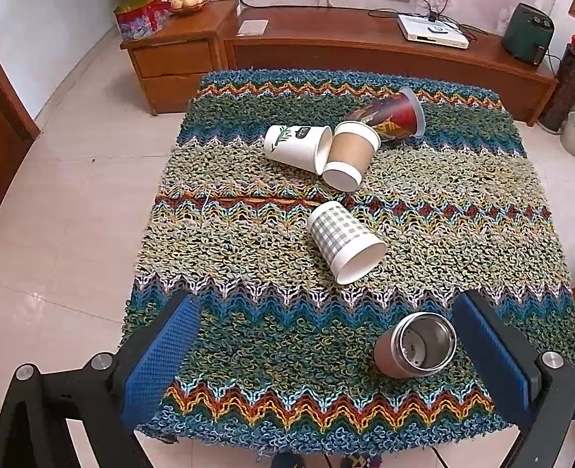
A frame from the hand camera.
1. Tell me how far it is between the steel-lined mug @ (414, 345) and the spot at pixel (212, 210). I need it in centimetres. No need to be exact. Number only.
33
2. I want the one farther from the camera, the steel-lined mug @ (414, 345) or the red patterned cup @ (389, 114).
red patterned cup
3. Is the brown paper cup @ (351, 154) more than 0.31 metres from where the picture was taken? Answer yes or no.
Yes.
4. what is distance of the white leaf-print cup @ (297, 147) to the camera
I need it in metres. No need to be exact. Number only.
0.43
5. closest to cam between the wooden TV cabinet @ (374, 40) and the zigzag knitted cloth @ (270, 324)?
zigzag knitted cloth
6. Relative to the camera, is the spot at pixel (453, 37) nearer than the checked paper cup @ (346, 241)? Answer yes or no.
No.
